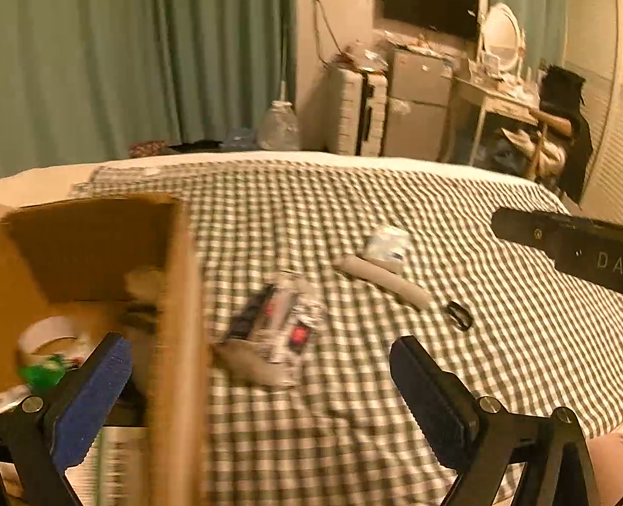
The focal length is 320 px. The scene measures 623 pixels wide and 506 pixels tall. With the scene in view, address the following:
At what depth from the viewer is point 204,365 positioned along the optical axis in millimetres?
263

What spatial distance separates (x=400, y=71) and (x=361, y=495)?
6.101ft

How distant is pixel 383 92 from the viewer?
1.598 metres

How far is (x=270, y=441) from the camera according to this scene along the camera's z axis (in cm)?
24.3

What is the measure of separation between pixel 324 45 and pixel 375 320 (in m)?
1.970

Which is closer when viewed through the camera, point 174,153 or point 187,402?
point 187,402

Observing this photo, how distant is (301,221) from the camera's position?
0.472 m

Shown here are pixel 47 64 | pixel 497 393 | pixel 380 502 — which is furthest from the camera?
pixel 47 64

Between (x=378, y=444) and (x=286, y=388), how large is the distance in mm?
105

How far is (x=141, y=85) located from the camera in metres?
1.512

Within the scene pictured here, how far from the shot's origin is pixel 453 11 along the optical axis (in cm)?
152.0

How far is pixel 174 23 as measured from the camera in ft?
4.999

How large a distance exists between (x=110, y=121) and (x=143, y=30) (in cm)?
81.4

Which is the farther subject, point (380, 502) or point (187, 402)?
point (380, 502)

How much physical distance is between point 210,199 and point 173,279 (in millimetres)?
331

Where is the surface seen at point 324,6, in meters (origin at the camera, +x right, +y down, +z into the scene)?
(0.152, -1.539, 1.571)

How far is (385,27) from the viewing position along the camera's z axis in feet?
5.434

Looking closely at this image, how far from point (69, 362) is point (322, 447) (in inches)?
9.43

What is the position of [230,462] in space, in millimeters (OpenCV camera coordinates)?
(-62, 181, 224)

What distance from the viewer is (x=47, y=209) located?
228mm

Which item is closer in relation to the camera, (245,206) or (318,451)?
(318,451)

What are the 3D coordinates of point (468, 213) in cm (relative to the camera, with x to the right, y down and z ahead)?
(29.4, -7.1, 53.8)

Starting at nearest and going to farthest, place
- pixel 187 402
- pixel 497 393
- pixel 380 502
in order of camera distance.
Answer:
pixel 187 402 < pixel 380 502 < pixel 497 393
